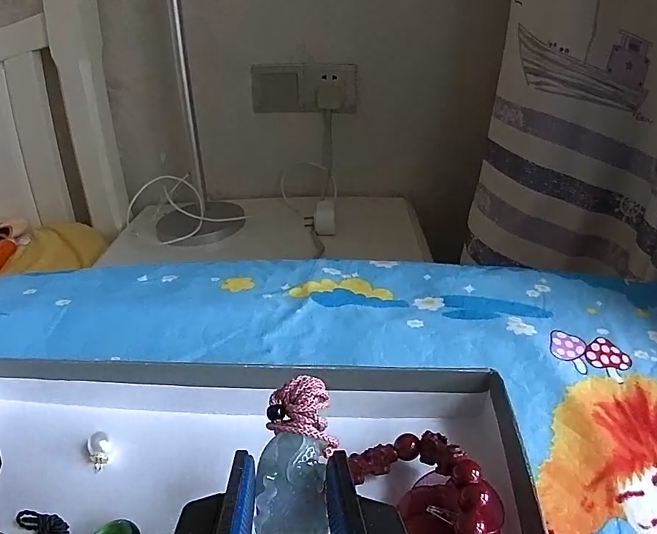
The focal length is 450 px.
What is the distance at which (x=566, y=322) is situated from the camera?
28.1 centimetres

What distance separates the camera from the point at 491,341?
260 millimetres

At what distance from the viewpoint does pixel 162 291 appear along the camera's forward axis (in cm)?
29.8

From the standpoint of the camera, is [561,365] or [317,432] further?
[561,365]

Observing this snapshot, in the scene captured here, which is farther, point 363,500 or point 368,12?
point 368,12

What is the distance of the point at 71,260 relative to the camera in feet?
2.21

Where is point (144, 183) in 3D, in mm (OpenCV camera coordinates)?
(-354, -175, 823)

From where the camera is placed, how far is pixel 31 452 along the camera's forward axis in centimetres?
17.9

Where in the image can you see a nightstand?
[270,233]

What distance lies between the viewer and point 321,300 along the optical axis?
0.29 m

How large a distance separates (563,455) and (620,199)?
399mm

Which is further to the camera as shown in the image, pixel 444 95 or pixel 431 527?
pixel 444 95

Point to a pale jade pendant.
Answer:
(295,492)

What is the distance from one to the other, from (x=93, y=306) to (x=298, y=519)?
0.24 m

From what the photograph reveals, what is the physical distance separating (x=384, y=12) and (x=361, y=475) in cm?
73.5

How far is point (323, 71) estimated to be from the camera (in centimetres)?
73.1

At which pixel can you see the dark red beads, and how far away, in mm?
(476, 496), 134 mm

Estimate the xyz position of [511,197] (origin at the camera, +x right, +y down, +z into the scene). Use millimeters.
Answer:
(223, -92, 516)

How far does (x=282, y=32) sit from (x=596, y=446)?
738mm

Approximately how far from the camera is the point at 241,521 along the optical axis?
3.11 inches
